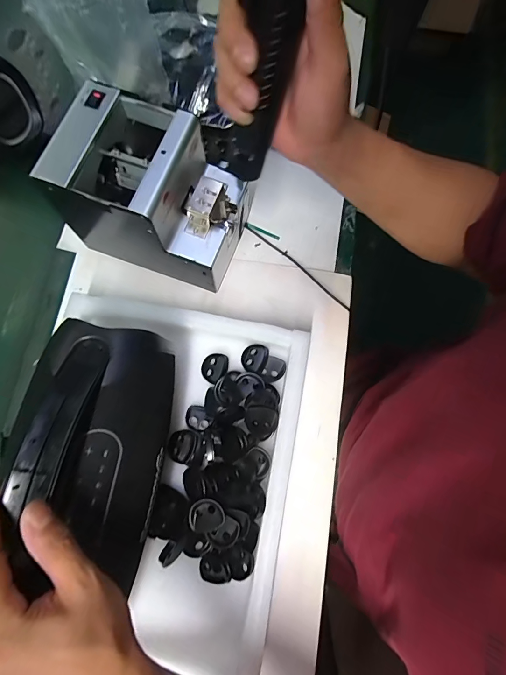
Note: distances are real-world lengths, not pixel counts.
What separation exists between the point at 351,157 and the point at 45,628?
0.385 meters

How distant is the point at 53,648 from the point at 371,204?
15.91 inches

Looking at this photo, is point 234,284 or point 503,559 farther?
point 234,284

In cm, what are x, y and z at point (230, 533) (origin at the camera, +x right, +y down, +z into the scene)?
(-2.3, 19.5, 34.3)

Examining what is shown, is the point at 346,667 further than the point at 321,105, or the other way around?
the point at 346,667

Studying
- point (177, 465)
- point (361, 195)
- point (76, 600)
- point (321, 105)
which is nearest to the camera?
point (76, 600)

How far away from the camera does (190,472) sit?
37.4cm

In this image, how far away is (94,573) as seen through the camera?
227mm

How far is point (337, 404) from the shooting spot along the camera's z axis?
0.432m

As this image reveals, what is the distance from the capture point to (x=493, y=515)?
0.195 meters

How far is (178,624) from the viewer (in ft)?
1.119

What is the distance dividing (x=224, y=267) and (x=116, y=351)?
0.188m

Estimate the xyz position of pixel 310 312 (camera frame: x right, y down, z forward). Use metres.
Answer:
(0.075, -0.033, 0.449)

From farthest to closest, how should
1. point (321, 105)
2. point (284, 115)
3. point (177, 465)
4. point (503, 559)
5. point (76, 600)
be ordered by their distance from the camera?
point (177, 465) > point (284, 115) > point (321, 105) > point (76, 600) > point (503, 559)

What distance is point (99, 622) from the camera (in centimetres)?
21.4

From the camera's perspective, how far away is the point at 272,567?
337 mm

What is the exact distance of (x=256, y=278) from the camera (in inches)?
17.92

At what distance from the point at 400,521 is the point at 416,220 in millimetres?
271

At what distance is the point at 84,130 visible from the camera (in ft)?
1.098

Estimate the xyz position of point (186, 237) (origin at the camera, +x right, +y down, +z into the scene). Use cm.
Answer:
(-7.5, -11.1, 38.3)

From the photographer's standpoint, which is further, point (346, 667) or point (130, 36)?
point (346, 667)

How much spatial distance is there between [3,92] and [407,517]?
659 mm

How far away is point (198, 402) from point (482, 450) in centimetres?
28.0
